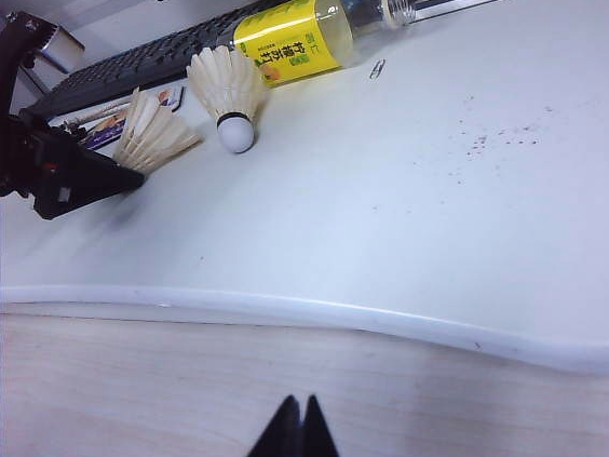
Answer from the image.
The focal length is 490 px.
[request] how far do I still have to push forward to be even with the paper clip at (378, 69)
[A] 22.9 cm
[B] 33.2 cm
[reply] B
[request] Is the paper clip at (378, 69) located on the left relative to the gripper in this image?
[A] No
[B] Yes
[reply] A
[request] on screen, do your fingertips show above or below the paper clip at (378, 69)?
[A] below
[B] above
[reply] A
